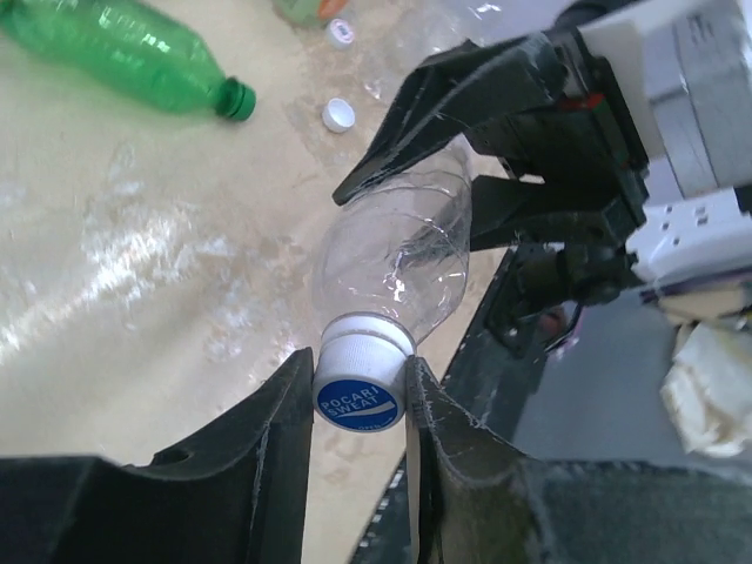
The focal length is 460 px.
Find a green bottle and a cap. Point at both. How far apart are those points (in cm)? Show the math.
Green bottle: pixel (118, 54), depth ≈ 29.7 cm
Cap: pixel (360, 397), depth ≈ 13.2 cm
Difference in the image plane ≈ 24.9 cm
Depth difference = 29.7 - 13.2 = 16.5 cm
Total distance = sqrt(difference in the image plane^2 + depth difference^2) = sqrt(24.9^2 + 16.5^2) = 29.9 cm
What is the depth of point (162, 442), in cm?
29.4
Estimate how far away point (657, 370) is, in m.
0.771
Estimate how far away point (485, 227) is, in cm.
22.4
